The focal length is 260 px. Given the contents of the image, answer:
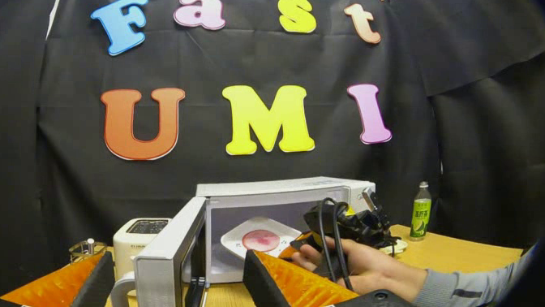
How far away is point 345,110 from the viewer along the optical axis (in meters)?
1.023

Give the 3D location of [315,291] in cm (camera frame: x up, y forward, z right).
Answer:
(-7.2, 10.7, 2.6)

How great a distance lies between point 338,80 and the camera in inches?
41.05

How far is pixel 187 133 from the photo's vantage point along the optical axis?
2.842ft

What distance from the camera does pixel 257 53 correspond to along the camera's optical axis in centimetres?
99.3

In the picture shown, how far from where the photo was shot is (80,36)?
0.742m

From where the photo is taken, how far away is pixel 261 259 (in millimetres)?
144

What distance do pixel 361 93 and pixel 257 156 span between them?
54.0 cm

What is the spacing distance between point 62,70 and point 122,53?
260 millimetres

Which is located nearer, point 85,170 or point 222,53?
point 85,170

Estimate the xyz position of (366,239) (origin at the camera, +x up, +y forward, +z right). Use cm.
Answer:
(-13.9, 35.3, 14.9)

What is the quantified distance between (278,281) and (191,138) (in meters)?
0.813

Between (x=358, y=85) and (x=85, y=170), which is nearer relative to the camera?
(x=85, y=170)

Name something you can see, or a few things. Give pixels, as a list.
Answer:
- toaster [140,242]
- open door [177,289]

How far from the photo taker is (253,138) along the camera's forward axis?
0.941 metres

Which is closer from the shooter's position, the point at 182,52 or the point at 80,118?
the point at 80,118

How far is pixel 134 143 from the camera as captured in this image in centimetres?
79.4

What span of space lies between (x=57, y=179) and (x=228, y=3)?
1107 mm
